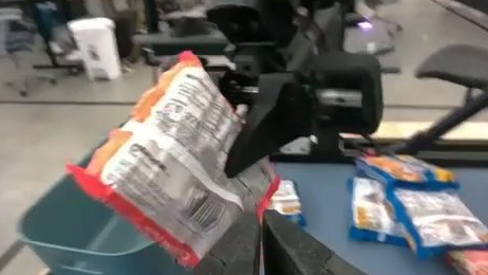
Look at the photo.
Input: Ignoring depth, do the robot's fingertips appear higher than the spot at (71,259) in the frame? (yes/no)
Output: yes
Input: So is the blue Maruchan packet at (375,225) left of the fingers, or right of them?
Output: right
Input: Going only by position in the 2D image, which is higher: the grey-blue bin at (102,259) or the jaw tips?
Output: the jaw tips
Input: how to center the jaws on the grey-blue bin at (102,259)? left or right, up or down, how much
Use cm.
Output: left: 14.2 centimeters / down: 15.9 centimeters
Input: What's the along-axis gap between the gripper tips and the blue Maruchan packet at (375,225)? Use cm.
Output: about 32.3 centimeters
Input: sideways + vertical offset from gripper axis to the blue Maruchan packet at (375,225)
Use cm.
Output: right: 19.3 centimeters / down: 18.8 centimeters
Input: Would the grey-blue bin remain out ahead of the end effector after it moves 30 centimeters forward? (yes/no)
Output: no
